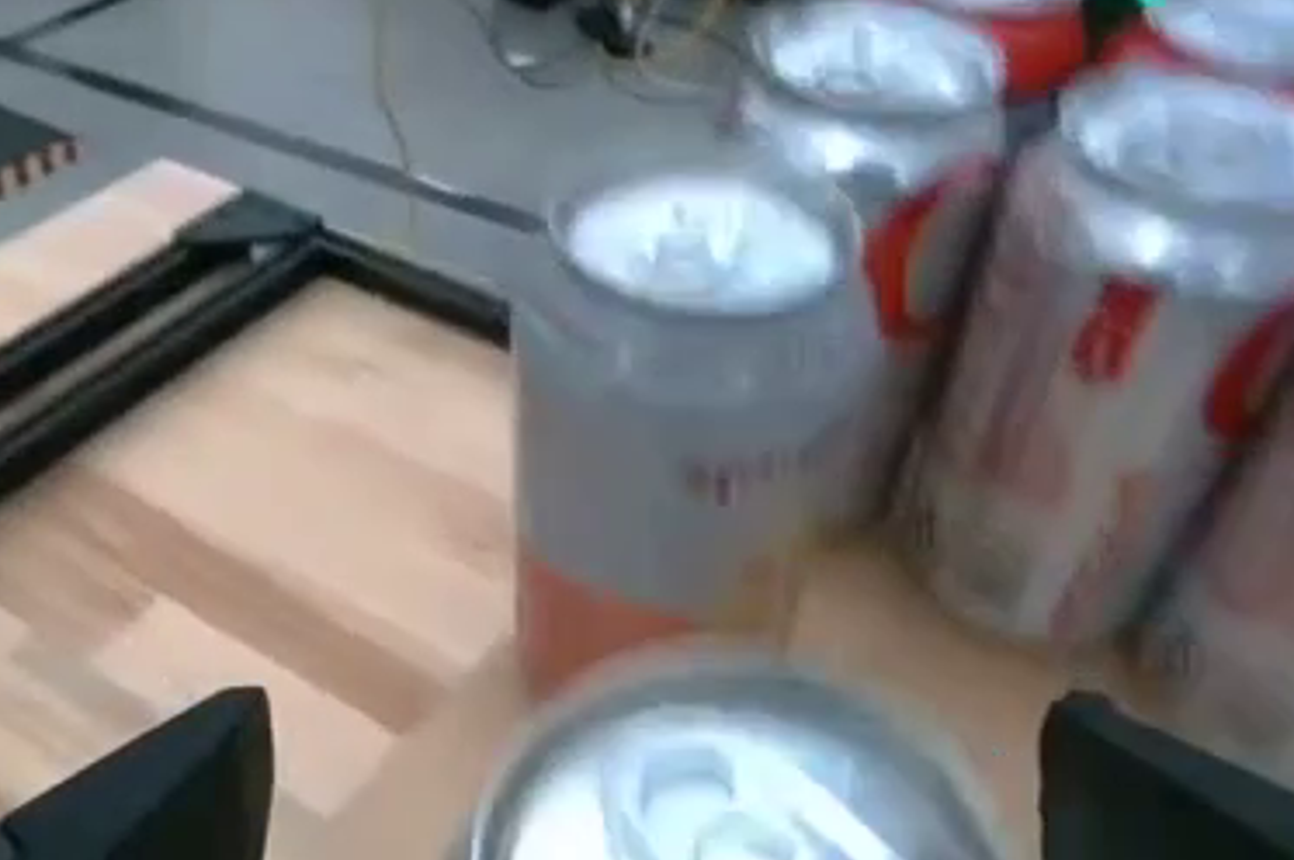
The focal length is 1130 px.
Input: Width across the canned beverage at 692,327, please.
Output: That'd be about 6 centimetres.
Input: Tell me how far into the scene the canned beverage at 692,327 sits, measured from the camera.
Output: It's about 18 centimetres away.
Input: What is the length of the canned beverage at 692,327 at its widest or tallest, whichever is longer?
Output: I'd guess 9 centimetres.
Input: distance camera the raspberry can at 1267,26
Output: Approximately 26 centimetres.
